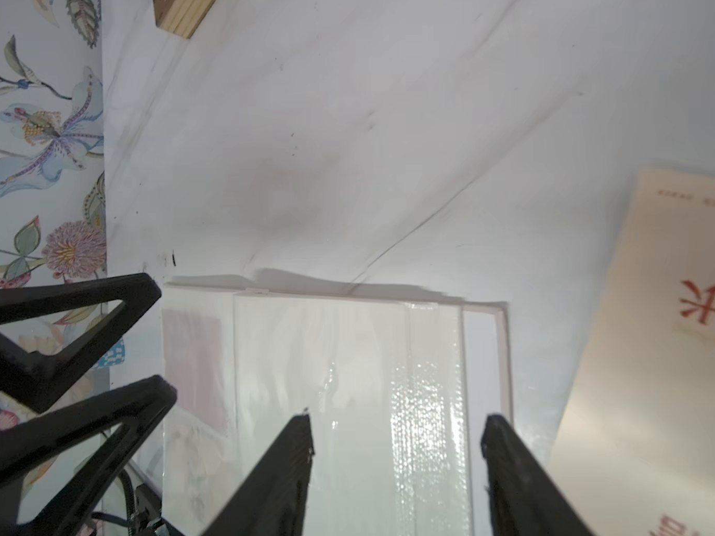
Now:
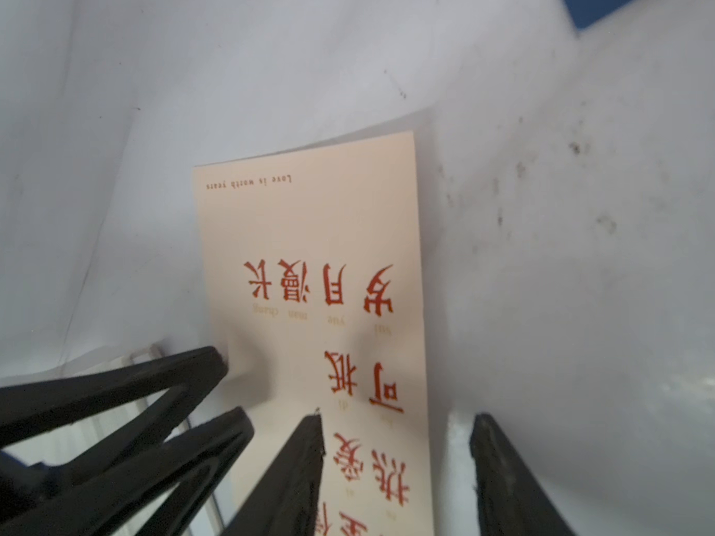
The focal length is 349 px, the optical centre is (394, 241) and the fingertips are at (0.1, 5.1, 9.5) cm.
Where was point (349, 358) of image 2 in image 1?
out of view
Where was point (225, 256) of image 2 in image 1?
[653, 265]
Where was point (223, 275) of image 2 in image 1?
[640, 281]
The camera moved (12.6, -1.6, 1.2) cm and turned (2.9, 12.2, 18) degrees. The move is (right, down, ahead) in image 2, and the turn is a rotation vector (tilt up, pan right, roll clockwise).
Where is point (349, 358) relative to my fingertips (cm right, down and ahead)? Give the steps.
Same point in image 1: out of view, so can't triangulate
Depth ~ 11.2 cm
Right of the camera ~ -1.5 cm
Down from the camera ~ 3.5 cm
Offset = (right, down, depth) - fingertips = (-1.5, 3.5, 11.2) - (0.1, 5.1, 9.5) = (-1.6, -1.6, 1.7) cm
If I closed now, would that point be between the fingertips? no
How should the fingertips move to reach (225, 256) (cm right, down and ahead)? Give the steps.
Same point in image 1: (653, 265)
Lens distortion: small
Without the rotation = (653, 265) rotated by (-2.9, -12.2, -18) degrees = (551, 218)
Shift in x = 551 - 225 = 326 px
Pixels from centre = 551 - 394 = 157 px
Depth = (focal length * move right - pixels from centre * move ahead) / shift = (349 * 12.6 - 157 * 1.2) / 326 = (4397.4 - 188.4) / 326 = 4209 / 326 = 12.9 cm
Right of the camera = (x - centre x) * depth / focal length = (225 - 394) * 12.9 / 349 = -6.2 cm
Down from the camera = (y - centre y) * depth / focal length = (256 - 241) * 12.9 / 349 = 0.6 cm
Offset = (right, down, depth) - fingertips = (-6.2, 0.6, 12.9) - (0.1, 5.1, 9.5) = (-6.3, -4.5, 3.4) cm
If I closed now, would that point be between the fingertips? no
